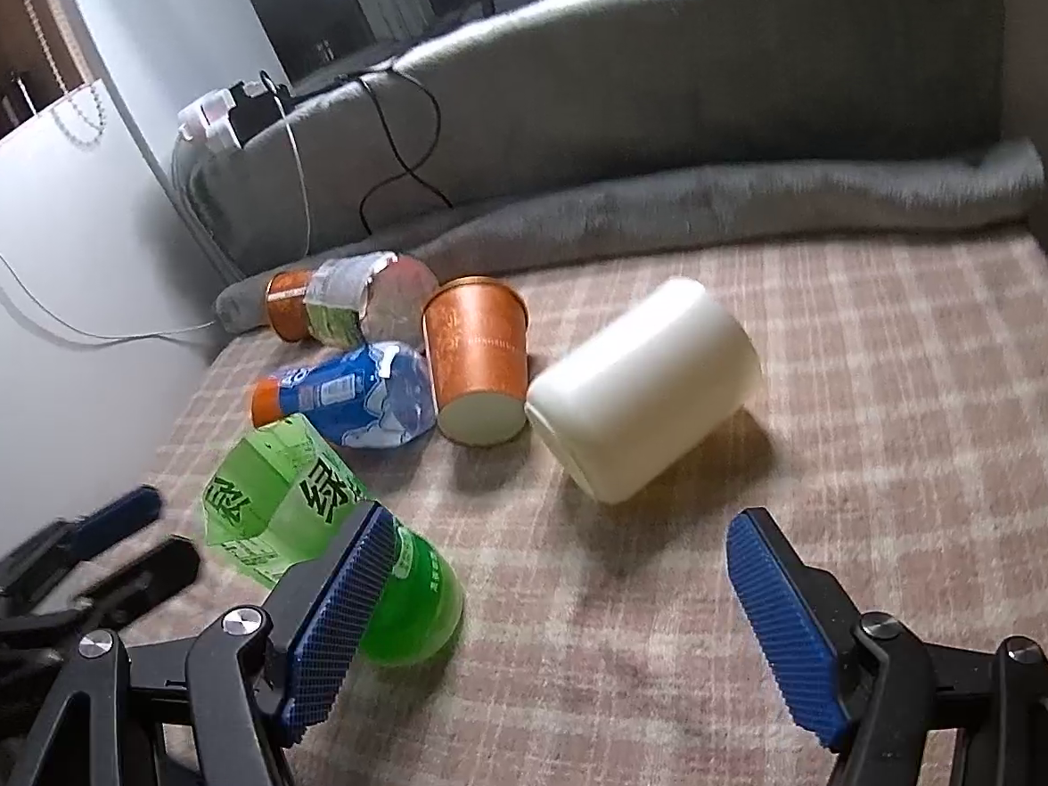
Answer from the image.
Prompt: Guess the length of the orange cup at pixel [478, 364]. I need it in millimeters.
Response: I'd guess 103 mm.

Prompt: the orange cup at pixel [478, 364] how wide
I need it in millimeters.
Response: Around 57 mm across.

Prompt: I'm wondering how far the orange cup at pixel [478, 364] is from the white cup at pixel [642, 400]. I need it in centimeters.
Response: I get 10.6 cm.

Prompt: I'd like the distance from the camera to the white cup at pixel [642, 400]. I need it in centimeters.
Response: About 22.6 cm.

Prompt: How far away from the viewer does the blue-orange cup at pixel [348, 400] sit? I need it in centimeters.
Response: Around 30.9 cm.

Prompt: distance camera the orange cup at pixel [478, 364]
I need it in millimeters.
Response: Its depth is about 296 mm.

